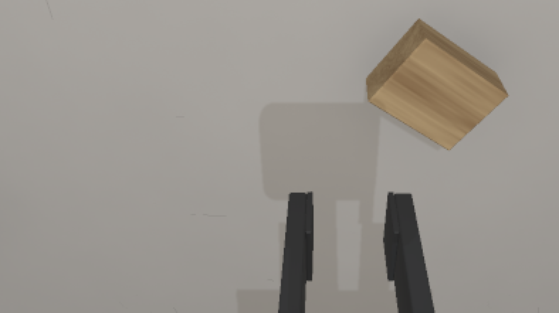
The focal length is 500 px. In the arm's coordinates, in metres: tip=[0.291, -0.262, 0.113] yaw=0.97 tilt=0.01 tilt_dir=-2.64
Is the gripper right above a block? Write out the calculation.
Block: pixel (434, 85)
Where the gripper would land: (344, 69)
Gap right in the picture ~ 0.037 m
Gap up in the picture ~ 0.005 m, after correcting for the viewing angle (in raw pixels, the point is below the landing spot)
Picture right, in the arm's axes = (cos(yaw), sin(yaw)) = (cos(0.97), sin(0.97)) = (0.565, 0.825)
Picture up, in the arm's axes = (-sin(yaw), cos(yaw)) = (-0.825, 0.565)
Move = gap right * picture right + gap up * picture up = 0.037 * (0.565, 0.825) + 0.005 * (-0.825, 0.565) = (0.017, 0.033) m
New position = tip + move = (0.291, -0.262) + (0.017, 0.033) = (0.308, -0.229) m
Distance to move = sqrt(0.017**2 + 0.033**2) = 0.037 m
Lined up (within 0.02 m)? 0.037 >= 0.02, so no
